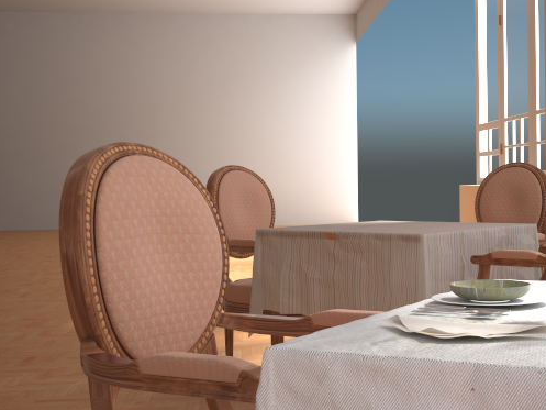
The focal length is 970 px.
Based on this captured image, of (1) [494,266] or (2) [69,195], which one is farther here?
(1) [494,266]

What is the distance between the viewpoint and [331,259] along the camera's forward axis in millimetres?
3463

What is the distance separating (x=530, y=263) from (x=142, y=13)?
1607cm

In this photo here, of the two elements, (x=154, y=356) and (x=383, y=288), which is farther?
(x=383, y=288)

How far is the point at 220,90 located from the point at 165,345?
55.6 feet

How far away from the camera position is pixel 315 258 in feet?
11.5

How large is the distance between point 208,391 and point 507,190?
3.28 m

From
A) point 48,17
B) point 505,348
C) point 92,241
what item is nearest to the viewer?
point 505,348

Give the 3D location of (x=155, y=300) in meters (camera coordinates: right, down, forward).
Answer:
(-0.19, 0.16, 1.64)

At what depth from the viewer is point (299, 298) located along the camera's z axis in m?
3.57

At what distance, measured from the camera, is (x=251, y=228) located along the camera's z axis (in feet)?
14.2

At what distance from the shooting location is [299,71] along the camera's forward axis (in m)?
18.5

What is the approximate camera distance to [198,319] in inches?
68.6

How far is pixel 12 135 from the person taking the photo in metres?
18.4

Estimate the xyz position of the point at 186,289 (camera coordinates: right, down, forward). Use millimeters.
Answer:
(-149, 146, 1712)

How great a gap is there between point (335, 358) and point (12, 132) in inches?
710

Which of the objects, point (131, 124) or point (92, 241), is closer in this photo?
point (92, 241)

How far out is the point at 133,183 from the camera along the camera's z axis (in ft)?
5.41

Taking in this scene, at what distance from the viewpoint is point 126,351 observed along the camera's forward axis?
1.60 meters

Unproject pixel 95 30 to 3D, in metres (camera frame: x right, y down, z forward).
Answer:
(-3.27, -3.24, 18.35)

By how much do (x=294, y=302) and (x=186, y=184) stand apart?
6.12 ft

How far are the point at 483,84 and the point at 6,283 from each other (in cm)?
445

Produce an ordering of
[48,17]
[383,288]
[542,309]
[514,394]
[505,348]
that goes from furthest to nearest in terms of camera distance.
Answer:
[48,17] → [383,288] → [542,309] → [505,348] → [514,394]
